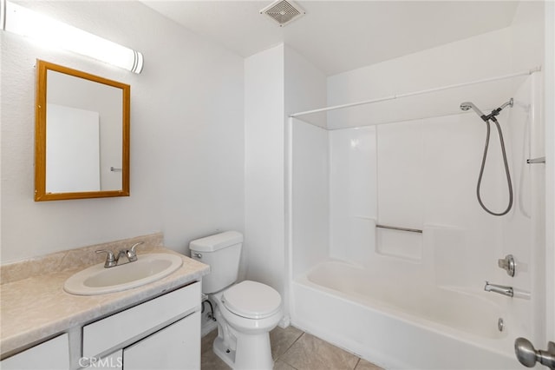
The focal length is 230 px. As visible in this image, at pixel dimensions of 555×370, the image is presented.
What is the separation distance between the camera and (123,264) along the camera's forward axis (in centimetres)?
128

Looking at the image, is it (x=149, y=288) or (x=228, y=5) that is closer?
(x=149, y=288)

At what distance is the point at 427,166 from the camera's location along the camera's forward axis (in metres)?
2.05

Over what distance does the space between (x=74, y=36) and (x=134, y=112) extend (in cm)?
44

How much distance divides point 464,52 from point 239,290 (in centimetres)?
265

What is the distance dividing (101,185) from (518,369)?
7.85 ft

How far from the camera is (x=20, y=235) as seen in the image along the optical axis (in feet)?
3.59

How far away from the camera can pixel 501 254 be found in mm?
1745

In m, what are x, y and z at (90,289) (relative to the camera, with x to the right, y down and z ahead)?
(-0.78, 0.43, 0.96)

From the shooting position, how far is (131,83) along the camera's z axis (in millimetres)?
1460

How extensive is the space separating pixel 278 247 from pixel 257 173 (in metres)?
0.69

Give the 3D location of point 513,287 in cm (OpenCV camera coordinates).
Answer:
(137, 60, 134)

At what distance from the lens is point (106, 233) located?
137cm

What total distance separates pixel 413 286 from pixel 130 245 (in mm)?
2260

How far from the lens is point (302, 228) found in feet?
6.97

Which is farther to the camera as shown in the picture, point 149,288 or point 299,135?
point 299,135

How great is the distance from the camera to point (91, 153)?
1292mm

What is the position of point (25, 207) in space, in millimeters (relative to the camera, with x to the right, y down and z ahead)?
(-1212, 106, 1109)

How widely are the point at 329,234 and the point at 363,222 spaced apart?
1.30 feet

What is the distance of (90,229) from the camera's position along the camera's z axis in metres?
1.31

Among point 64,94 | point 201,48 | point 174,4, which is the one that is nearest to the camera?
point 64,94

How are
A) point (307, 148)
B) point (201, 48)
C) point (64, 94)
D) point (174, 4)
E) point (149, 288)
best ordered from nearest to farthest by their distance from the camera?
1. point (149, 288)
2. point (64, 94)
3. point (174, 4)
4. point (201, 48)
5. point (307, 148)

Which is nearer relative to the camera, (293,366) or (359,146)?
(293,366)
